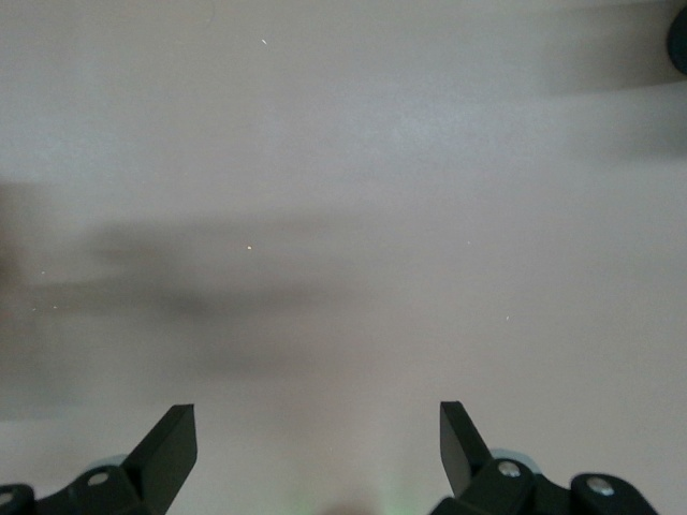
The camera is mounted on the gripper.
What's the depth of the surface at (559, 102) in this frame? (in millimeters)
It's roughly 540 mm from the lens.

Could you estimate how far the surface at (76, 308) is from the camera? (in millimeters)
Roughly 624 mm.

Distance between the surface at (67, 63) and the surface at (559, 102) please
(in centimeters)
65.2 cm

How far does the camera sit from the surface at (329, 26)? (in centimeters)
Around 52.8 cm.

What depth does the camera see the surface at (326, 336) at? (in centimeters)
Around 62.3 cm.

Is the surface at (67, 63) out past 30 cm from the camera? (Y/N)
Y

